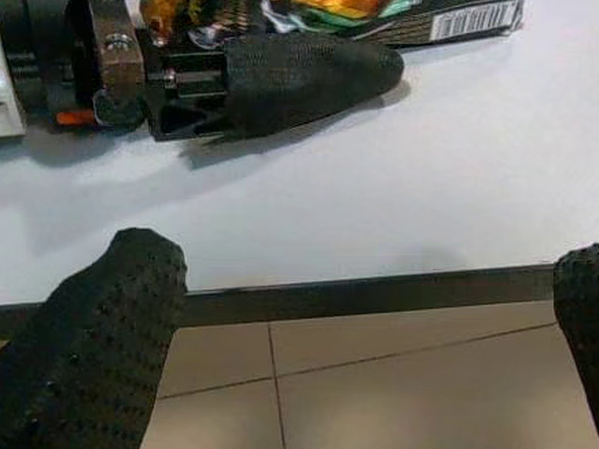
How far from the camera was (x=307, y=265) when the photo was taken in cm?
13.9

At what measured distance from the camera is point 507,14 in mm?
182

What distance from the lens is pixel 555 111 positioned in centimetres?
16.4

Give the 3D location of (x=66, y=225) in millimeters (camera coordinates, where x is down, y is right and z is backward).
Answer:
(0, -63, -154)

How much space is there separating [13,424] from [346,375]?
807 mm

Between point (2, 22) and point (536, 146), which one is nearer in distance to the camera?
point (2, 22)

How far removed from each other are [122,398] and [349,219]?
0.085 metres

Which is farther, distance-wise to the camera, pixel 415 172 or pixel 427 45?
pixel 427 45

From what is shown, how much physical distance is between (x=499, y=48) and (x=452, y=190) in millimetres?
67

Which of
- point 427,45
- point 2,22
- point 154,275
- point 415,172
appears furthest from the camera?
point 427,45

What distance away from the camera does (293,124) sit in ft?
0.533

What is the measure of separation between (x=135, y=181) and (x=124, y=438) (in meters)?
0.099

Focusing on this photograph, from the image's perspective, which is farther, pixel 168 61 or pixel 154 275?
pixel 168 61

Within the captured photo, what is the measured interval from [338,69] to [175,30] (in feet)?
0.159

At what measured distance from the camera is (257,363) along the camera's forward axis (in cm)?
85.6

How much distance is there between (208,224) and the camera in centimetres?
14.9

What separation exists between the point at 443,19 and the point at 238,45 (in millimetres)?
74

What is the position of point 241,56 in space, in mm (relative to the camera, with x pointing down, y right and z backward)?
(-43, -15, -143)

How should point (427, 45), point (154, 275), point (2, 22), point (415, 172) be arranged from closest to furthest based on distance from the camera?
point (154, 275) < point (2, 22) < point (415, 172) < point (427, 45)

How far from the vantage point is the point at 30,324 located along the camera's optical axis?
0.232 feet

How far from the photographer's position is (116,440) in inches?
2.83

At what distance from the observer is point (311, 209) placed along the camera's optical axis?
150 mm

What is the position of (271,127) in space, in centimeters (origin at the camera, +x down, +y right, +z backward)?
(-2.8, -0.8, -15.9)
